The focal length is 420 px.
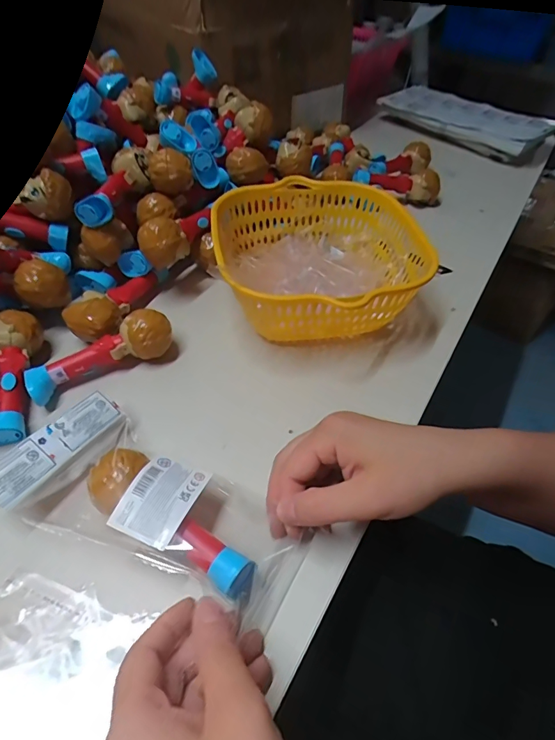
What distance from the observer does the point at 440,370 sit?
15.62 inches

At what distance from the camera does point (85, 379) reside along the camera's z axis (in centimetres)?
36.1

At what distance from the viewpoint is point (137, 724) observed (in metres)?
0.168

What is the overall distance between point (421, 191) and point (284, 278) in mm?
284

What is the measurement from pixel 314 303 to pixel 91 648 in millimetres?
270

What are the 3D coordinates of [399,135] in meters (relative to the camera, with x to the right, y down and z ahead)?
(0.234, -0.448, 0.801)

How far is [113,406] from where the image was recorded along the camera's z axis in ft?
1.054

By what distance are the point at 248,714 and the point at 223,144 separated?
0.519 metres

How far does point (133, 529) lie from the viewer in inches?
9.57

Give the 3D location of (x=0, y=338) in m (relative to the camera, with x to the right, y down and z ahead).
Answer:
(-0.232, -0.026, 0.350)

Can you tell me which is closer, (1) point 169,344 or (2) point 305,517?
(2) point 305,517

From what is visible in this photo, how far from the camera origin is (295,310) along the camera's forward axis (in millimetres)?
344

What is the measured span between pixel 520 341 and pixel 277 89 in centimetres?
133.6

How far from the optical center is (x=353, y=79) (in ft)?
2.715

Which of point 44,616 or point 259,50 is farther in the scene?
point 259,50

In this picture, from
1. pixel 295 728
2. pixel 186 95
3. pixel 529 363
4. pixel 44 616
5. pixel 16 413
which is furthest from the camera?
pixel 529 363

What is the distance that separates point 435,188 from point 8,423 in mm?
574

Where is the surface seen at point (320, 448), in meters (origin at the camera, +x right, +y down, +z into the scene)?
(0.026, 0.048, 0.257)

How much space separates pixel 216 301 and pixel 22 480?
0.791 feet

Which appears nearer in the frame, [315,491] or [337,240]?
[315,491]

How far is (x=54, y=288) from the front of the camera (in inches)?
14.85

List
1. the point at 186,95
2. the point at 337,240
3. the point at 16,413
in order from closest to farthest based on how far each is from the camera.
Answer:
the point at 16,413 < the point at 337,240 < the point at 186,95

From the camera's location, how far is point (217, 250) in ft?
1.205
